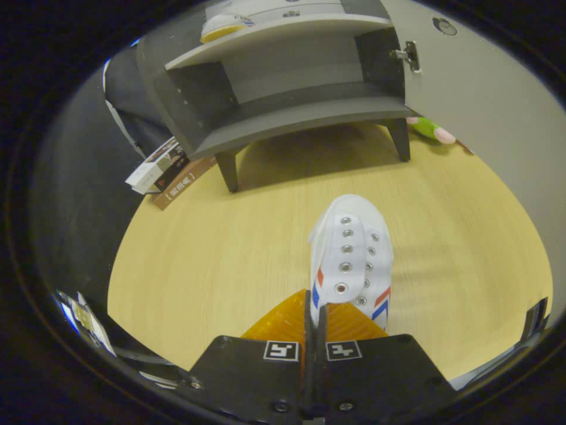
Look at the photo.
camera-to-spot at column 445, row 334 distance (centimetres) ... 10.2
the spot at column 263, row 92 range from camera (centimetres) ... 42.9
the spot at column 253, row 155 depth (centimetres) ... 46.3
